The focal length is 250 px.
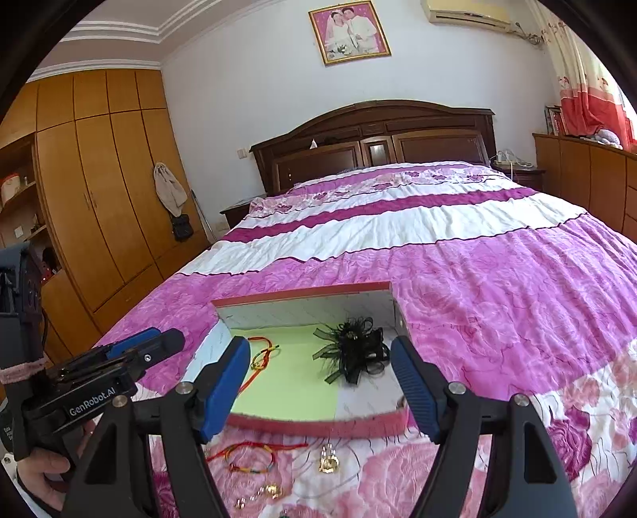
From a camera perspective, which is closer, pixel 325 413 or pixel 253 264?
pixel 325 413

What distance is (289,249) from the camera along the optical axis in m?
0.683

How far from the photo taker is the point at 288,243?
0.728 metres

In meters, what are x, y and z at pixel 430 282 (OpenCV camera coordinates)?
(0.179, 0.009, 0.365)

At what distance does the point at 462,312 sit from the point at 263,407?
0.926 ft

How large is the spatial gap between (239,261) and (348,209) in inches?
18.32

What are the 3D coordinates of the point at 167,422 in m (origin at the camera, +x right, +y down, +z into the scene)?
(-0.046, 0.044, 0.054)

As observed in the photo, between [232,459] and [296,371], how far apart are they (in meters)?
0.140

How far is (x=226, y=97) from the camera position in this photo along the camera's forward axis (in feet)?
5.464

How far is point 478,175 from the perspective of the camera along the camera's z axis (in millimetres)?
1043

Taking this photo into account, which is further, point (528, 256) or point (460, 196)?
point (460, 196)

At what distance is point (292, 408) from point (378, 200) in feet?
2.909

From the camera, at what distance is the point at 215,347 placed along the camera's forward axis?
0.344 metres

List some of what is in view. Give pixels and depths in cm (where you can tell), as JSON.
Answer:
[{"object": "open pink-rimmed box", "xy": [319, 425], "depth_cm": 18.5}, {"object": "dark wooden headboard", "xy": [374, 140], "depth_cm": 159.8}, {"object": "wooden wardrobe", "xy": [100, 191]}, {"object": "red beaded cord bracelet", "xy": [249, 456]}]

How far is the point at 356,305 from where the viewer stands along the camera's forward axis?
1.001 feet

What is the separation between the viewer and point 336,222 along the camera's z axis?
0.792 metres

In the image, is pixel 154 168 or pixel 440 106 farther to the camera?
pixel 154 168

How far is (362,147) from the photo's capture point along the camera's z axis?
1.633 meters
